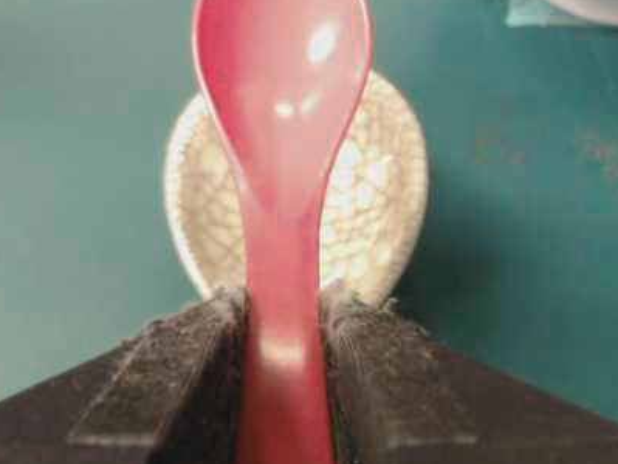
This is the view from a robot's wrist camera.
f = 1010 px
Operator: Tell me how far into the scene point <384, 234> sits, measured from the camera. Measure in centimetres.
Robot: 23.9 cm.
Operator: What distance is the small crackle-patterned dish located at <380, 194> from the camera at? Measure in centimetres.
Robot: 24.8 cm.
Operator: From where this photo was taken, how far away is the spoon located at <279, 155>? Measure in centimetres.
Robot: 17.1 cm.
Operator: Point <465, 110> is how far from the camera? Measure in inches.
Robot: 11.4 in.
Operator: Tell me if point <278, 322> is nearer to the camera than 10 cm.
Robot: No.
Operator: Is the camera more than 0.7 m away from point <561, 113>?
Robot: No.
